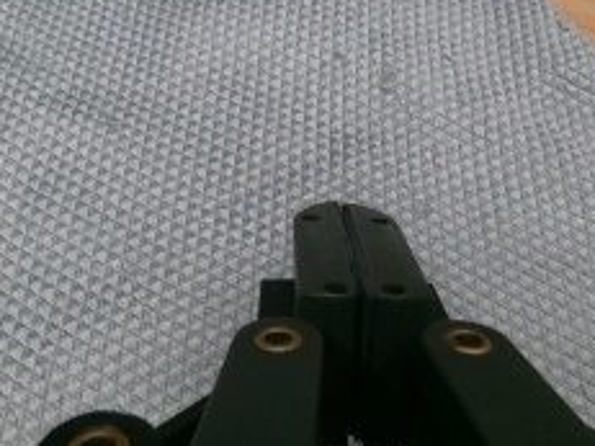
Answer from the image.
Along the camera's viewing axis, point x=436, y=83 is 151 millimeters out.
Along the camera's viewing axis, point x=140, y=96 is 138 millimeters out.
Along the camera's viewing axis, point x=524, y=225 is 124 millimeters out.
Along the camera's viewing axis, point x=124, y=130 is 132 millimeters out.
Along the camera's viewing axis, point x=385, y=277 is 81 millimeters out.
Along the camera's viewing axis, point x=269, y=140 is 143 millimeters out.
